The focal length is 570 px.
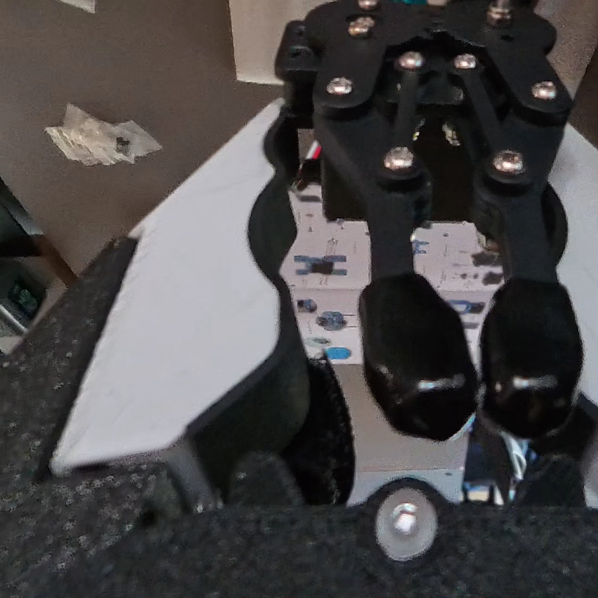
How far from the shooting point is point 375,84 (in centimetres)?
9.3

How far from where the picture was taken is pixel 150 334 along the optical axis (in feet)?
0.271

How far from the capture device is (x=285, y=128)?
0.117 meters

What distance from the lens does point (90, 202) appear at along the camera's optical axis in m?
0.618

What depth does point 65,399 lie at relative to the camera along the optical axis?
3.06 inches

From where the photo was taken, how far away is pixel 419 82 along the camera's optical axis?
0.096 m

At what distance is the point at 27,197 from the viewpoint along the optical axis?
0.622 meters

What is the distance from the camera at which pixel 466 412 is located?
66 mm

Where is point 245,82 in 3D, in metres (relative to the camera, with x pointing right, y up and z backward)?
(-0.044, 0.181, -0.456)

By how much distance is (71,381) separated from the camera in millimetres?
80

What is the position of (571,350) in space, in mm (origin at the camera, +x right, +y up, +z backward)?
(33, -6, -67)
